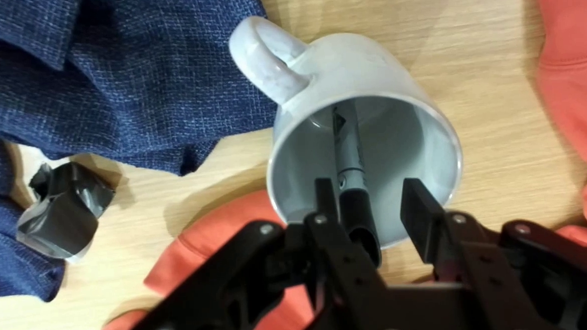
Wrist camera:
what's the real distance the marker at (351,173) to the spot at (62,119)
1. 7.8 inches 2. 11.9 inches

1. 7.8 inches

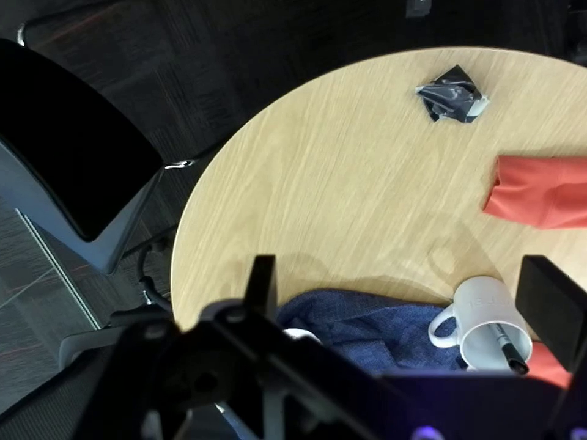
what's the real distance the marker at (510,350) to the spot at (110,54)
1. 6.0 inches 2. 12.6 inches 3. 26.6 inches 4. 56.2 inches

4. 56.2 inches

